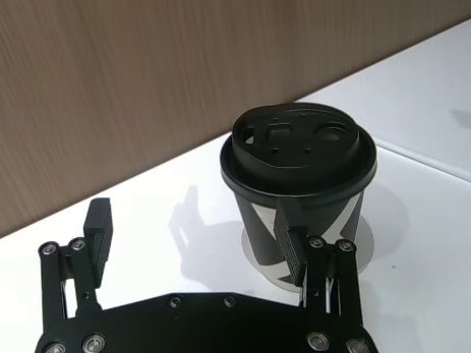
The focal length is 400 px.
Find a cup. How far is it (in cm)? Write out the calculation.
Location: (303, 154)
Edge pixels: (222, 171), (359, 213)
Size in pixels = sqrt((359 - 222)**2 + (213 - 171)**2) = 143 px
Real size ~ 8.2 cm
Depth = focal length * real size / size in pixels = 400 * 8.2 / 143 = 22.9 cm
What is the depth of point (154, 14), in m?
0.360
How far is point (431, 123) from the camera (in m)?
0.403
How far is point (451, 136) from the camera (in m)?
0.379
